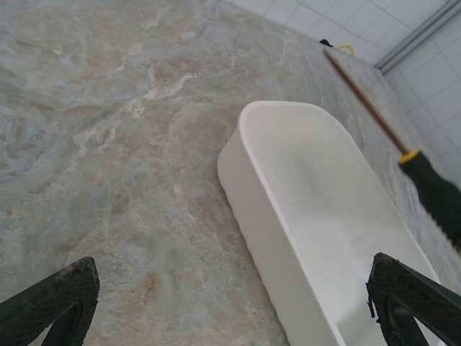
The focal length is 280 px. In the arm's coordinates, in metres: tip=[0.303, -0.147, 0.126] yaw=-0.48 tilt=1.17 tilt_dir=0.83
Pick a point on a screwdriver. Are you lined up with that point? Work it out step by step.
Screwdriver: at (439, 194)
Spot straight below the gripper: (135, 319)
Error right in the picture ≈ 0.156 m
Error up in the picture ≈ 0.069 m
Picture right, in the arm's axes = (cos(yaw), sin(yaw)) = (cos(-0.48), sin(-0.48)) = (0.887, -0.462)
Picture up, in the arm's axes = (-sin(yaw), cos(yaw)) = (0.462, 0.887)
Move = error right · picture right + error up · picture up = 0.156 · (0.887, -0.462) + 0.069 · (0.462, 0.887) = (0.170, -0.011) m
Goal = tip + move = (0.303, -0.147) + (0.170, -0.011) = (0.473, -0.158) m
Length of the move = √(0.170² + (-0.011)²) = 0.170 m
Lined up (within 0.02 m)? 0.170 ≥ 0.02, so no
